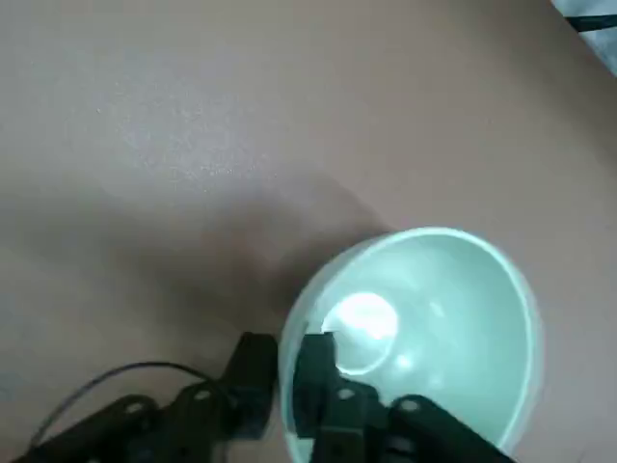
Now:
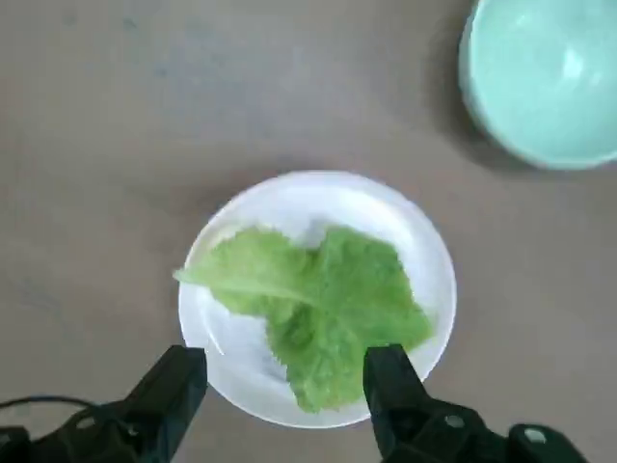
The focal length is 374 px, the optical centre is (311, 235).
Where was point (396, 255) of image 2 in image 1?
out of view
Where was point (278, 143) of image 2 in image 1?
[25, 419]
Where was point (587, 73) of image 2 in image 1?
[424, 357]
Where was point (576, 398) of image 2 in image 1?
out of view
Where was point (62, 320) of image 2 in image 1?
out of view
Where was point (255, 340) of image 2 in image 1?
out of view
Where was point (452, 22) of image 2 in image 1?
[280, 276]
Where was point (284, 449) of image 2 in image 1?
out of view
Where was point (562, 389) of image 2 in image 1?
out of view
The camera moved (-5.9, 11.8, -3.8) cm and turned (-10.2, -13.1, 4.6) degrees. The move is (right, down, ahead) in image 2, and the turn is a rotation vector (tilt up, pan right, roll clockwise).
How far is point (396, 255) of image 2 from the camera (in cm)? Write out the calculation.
Same point in image 1: out of view, so can't triangulate
Estimated depth ≈ 25.7 cm
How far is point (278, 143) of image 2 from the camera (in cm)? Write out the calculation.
Same point in image 1: (25, 419)
Lens distortion: small
With the camera's turn undone = (25, 419) rotated by (10.2, 13.1, -4.6) degrees = (165, 340)
Disparity in y = 340 − 143 = 197 px
Pixels from centre = 340 − 235 = 105 px
Depth = (focal length × move down − pixels from centre × move ahead) / disparity = (374 × 11.8 − 105 × (-3.8)) / 197 = (4413.2 − (-399)) / 197 = 4812.2 / 197 = 24.4 cm
